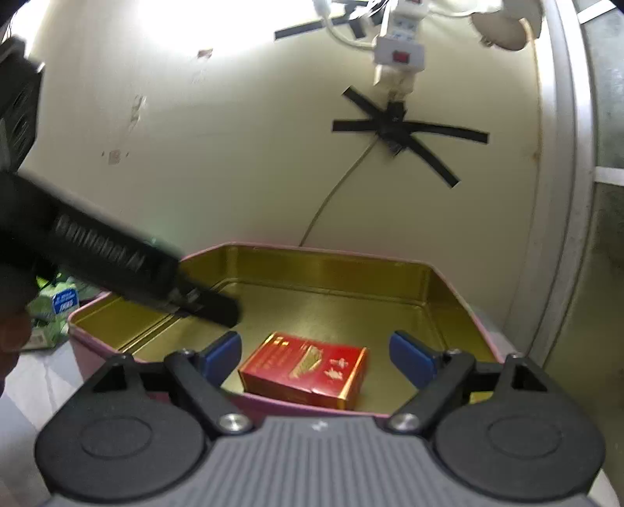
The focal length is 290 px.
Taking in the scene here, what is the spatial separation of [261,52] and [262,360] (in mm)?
431

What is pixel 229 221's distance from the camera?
0.437 m

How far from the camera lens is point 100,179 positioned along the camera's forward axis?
0.441 meters

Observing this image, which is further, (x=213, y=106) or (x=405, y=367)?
(x=213, y=106)

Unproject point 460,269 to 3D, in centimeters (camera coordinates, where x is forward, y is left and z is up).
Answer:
(41.8, -22.1, -0.1)

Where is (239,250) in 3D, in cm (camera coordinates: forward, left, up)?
(42.6, 12.1, 2.8)

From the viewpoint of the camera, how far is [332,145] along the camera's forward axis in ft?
1.272

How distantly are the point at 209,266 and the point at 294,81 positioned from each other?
29.5cm

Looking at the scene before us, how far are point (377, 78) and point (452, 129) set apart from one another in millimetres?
131

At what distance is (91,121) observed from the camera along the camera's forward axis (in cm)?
40.6

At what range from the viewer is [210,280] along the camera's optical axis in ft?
1.259

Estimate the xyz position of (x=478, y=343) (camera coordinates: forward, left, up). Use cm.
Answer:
(19.3, -12.1, -5.7)

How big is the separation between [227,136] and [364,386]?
0.389 metres

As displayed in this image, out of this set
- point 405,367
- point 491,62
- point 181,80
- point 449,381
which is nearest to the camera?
point 449,381

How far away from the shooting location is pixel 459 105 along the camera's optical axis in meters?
0.345

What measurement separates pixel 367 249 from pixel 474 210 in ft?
0.587

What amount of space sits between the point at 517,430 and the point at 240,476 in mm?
57

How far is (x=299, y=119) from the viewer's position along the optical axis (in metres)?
0.381

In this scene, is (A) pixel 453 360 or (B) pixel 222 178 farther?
(B) pixel 222 178

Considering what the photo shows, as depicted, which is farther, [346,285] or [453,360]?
[346,285]

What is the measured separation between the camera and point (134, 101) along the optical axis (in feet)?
1.279

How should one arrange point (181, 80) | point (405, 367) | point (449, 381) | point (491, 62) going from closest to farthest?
point (449, 381) < point (405, 367) < point (491, 62) < point (181, 80)

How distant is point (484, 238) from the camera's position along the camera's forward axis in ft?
1.311
